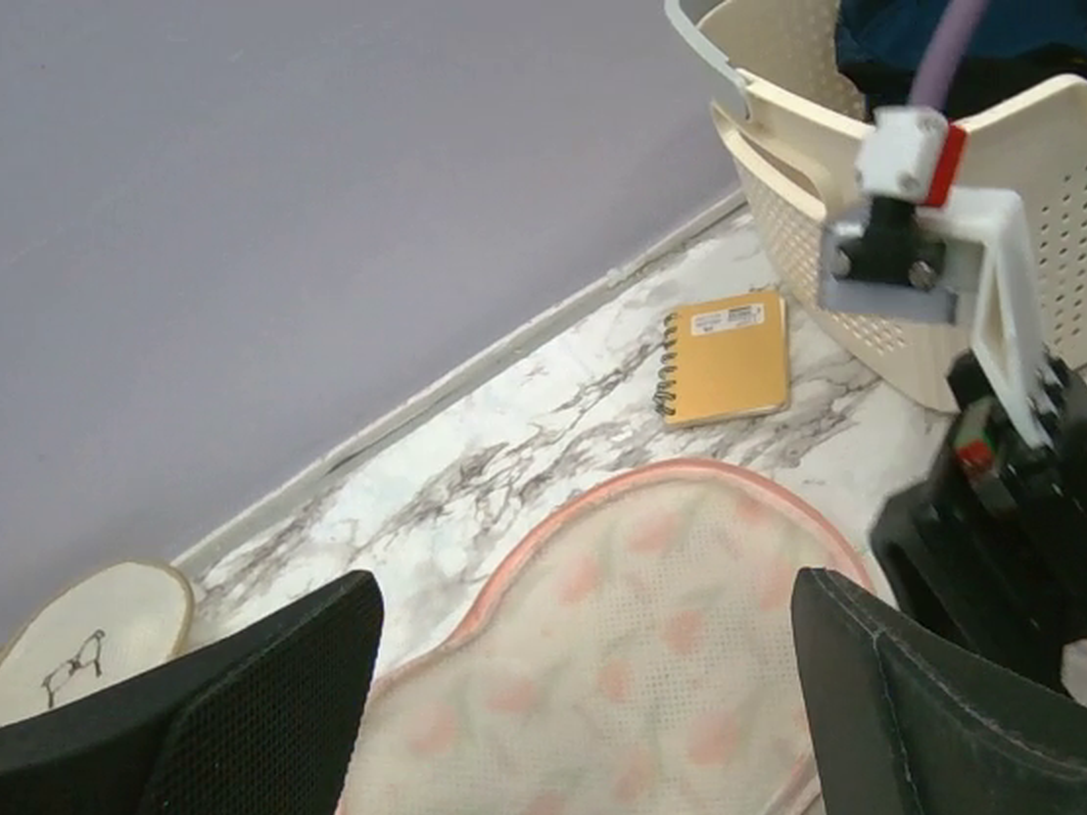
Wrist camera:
Would a gripper starting at the right edge of the image have less or more risk of hitting the yellow notebook than one at the left edge? Format: JSON
Answer: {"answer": "more"}
Which side of the yellow notebook do I nudge, right or left, so it ends up closer to the middle of the image? Format: JSON
Answer: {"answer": "right"}
